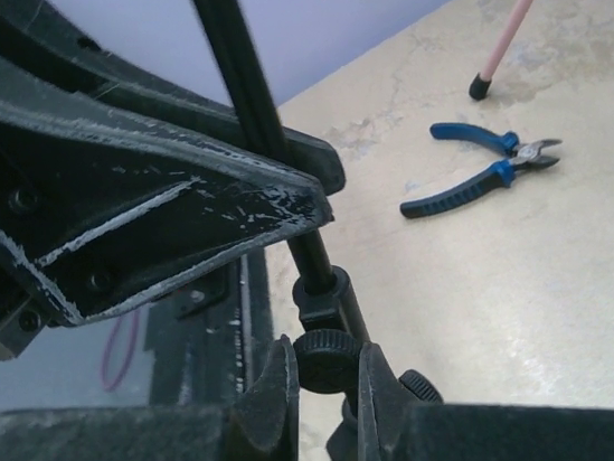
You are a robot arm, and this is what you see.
Q1. Compute the depth of the point at (449, 366) in camera coordinates. (in m) No need to be exact. Answer in JSON.
A1. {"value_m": 0.36}

Q2. delta depth the point at (462, 28) vs the point at (317, 272)? (in m) No need to be exact. Answer in JSON.
A2. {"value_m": 0.50}

Q3. I want to know how far the point at (444, 39) is from the camera. (in m) No need to be exact. Answer in JSON.
A3. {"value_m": 0.65}

Q4. Distance of the point at (470, 370) from the lens? (in m) No need to be exact. Answer in JSON.
A4. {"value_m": 0.34}

Q5. Need depth of the point at (44, 385) from the camera. (in m) No need to be exact. Answer in JSON.
A5. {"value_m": 0.62}

